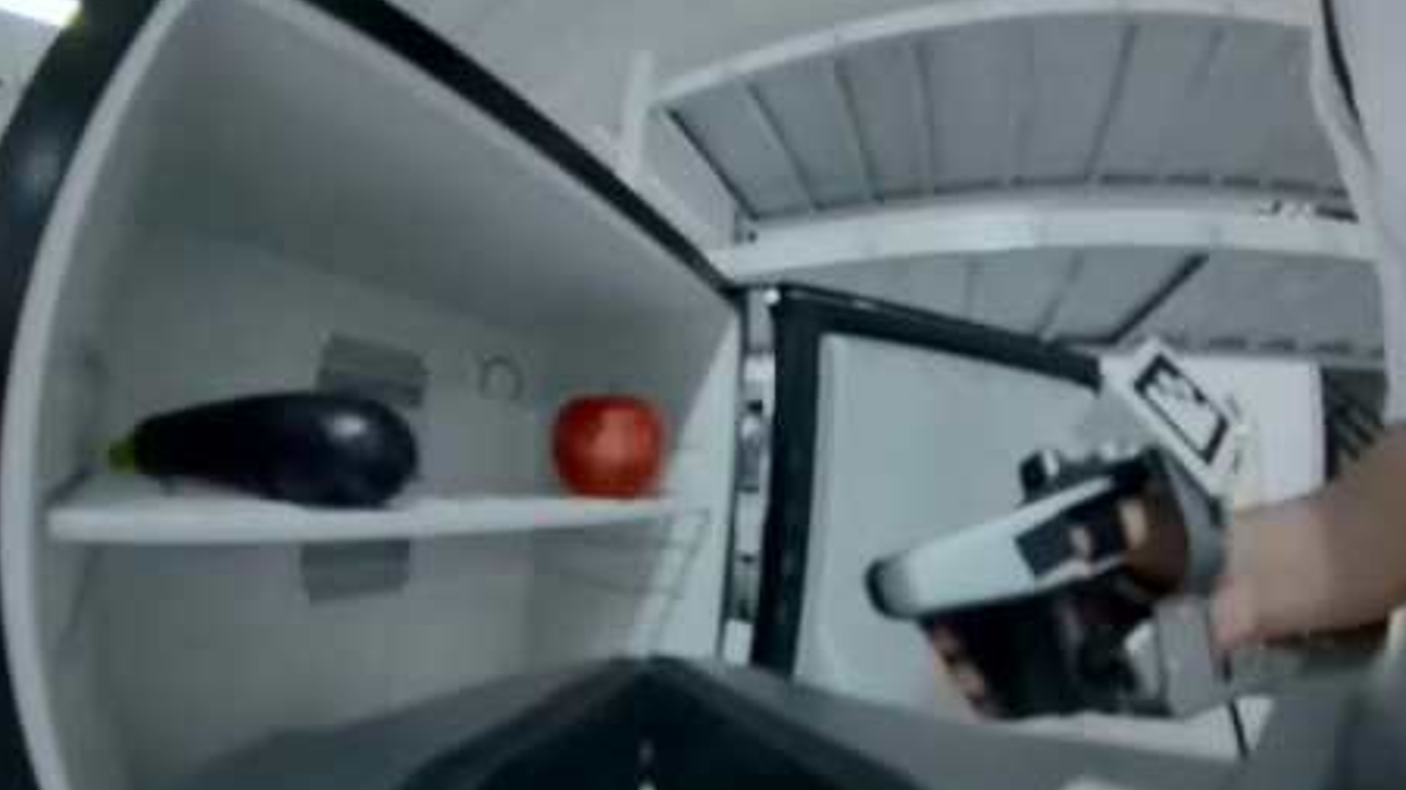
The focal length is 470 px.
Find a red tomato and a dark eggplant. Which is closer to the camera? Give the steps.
Red tomato: pixel (610, 448), depth ≈ 28.8 cm
Dark eggplant: pixel (276, 448), depth ≈ 13.8 cm
Depths: 13.8 < 28.8
Answer: dark eggplant
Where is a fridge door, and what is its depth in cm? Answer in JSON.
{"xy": [976, 466], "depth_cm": 36.5}
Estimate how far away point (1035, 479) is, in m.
0.192
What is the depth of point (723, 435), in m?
0.360
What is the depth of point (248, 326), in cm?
24.7
